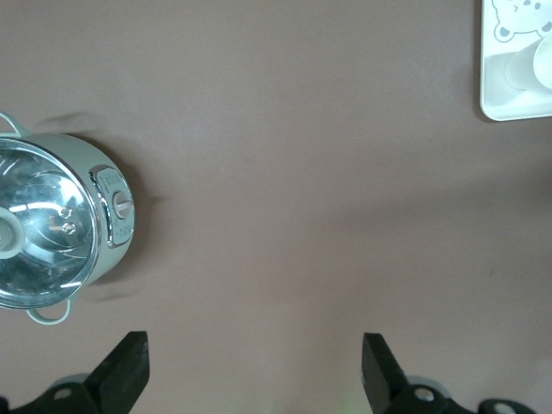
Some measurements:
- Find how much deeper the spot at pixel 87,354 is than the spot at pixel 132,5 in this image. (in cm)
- 12 centimetres
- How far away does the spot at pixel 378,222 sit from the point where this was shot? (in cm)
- 61 centimetres
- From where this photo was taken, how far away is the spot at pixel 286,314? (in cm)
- 65 centimetres
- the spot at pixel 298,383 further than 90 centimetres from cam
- No
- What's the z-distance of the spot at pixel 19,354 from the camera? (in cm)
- 68 centimetres
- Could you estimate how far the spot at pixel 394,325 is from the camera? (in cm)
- 65 centimetres
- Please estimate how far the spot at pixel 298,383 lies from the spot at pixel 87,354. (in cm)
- 40 centimetres
